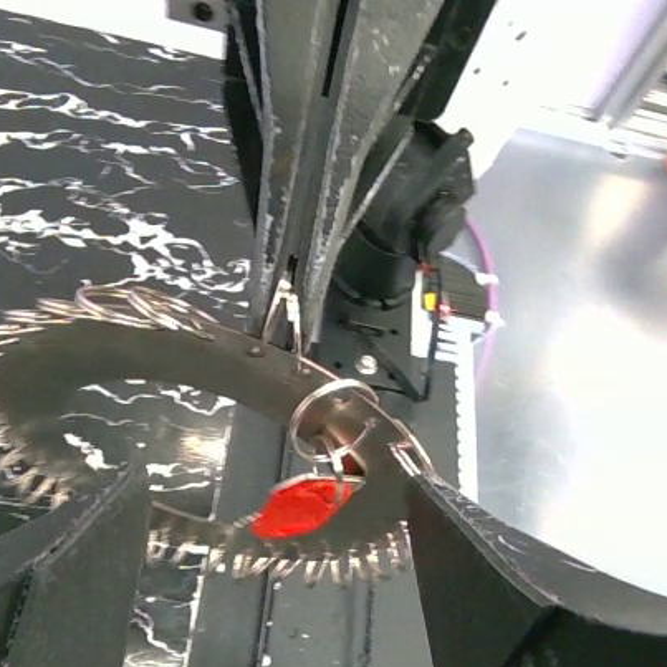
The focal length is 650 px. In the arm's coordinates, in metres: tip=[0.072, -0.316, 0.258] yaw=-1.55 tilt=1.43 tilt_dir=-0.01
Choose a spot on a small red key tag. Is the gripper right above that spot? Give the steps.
Small red key tag: at (298, 505)
Going straight down, the gripper lands at: (252, 557)
Offset right in the image ~ 0.009 m
Offset up in the image ~ 0.006 m
Image right, in the arm's axes = (cos(yaw), sin(yaw)) = (cos(-1.55), sin(-1.55)) = (0.021, -1.000)
Image up, in the arm's axes = (-sin(yaw), cos(yaw)) = (1.000, 0.021)
Move = offset right * image right + offset up * image up = 0.009 * (0.021, -1.000) + 0.006 * (1.000, 0.021) = (0.006, -0.009) m
Goal = tip + move = (0.072, -0.316) + (0.006, -0.009) = (0.078, -0.325) m
Length of the move = sqrt(0.006**2 + (-0.009)**2) = 0.011 m
Lined up (within 0.02 m)? 0.011 < 0.02, so yes
